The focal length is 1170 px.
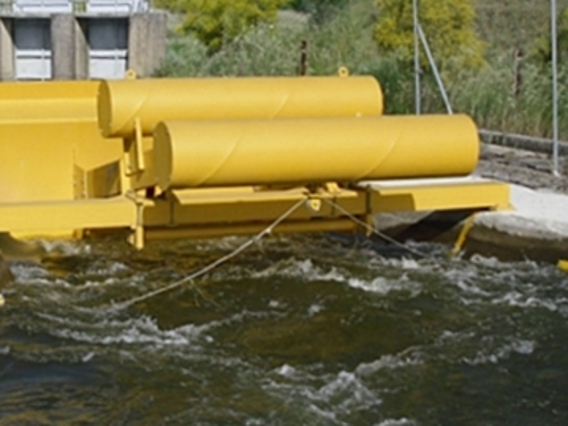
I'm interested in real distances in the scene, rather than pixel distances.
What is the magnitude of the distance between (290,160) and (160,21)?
26398 mm

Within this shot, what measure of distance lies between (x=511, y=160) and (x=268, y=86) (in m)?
4.61

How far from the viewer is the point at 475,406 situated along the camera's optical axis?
7.14 meters

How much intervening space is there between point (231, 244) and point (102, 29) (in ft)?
86.1

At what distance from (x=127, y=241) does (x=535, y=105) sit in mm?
6510

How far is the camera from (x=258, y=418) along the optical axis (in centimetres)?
680

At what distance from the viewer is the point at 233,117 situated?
1004cm

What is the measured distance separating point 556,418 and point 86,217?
413cm

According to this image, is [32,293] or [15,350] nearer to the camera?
[15,350]

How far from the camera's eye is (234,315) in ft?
29.6

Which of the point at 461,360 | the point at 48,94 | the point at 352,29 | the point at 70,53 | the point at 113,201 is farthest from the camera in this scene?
the point at 70,53

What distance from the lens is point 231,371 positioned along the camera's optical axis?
25.1ft

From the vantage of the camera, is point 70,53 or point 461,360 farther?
point 70,53

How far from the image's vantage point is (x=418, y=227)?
11885mm

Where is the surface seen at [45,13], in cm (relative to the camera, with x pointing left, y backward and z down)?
(737, -3572, -615)

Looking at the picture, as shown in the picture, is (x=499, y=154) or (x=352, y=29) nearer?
(x=499, y=154)

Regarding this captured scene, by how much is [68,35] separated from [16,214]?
88.4ft

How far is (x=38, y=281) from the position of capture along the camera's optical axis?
9864mm

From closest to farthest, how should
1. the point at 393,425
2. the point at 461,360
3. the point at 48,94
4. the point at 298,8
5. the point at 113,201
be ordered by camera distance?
the point at 393,425
the point at 461,360
the point at 113,201
the point at 48,94
the point at 298,8

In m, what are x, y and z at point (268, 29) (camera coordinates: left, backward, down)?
(0.36, -26.83, -4.21)

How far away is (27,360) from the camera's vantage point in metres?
7.69

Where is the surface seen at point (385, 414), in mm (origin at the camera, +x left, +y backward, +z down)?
(-590, -6961, 1174)

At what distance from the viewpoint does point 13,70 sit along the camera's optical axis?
120ft
